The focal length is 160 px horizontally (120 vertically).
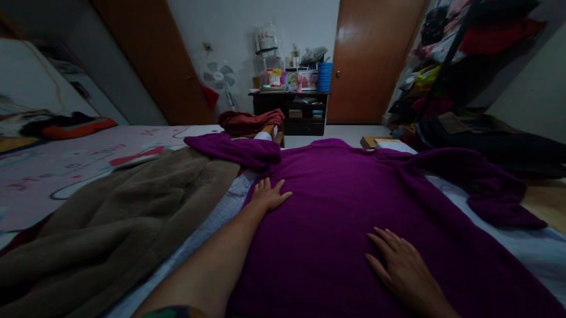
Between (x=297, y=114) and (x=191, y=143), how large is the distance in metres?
1.56

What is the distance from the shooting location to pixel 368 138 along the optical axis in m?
1.25

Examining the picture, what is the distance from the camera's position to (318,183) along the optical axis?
1.738ft

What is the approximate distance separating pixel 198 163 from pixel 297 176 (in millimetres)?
314

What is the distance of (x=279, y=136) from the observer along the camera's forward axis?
1139mm

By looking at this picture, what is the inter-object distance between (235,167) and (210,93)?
2317mm

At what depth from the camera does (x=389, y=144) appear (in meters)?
0.70

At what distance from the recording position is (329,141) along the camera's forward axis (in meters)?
0.79

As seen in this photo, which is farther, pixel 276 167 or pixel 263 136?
pixel 263 136

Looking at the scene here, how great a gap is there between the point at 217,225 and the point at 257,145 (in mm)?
300

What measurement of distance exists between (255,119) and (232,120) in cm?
12.4

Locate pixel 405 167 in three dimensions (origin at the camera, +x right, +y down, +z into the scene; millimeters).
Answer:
(407, 36, 495)

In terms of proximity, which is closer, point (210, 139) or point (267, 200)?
point (267, 200)

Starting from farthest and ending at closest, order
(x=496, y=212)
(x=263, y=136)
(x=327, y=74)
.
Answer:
(x=327, y=74) → (x=263, y=136) → (x=496, y=212)

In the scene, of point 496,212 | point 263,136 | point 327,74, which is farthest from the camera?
point 327,74

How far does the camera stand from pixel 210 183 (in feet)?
1.31

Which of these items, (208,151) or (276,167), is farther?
(276,167)

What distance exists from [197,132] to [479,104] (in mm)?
2568

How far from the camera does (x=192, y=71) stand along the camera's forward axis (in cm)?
202.7

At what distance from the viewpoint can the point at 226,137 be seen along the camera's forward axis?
1.862 feet

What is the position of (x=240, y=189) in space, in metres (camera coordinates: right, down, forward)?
(-0.123, 0.117, 0.479)

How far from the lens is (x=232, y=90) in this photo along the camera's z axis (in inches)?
78.83

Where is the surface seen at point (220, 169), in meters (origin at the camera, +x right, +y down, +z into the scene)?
(-0.165, 0.037, 0.438)
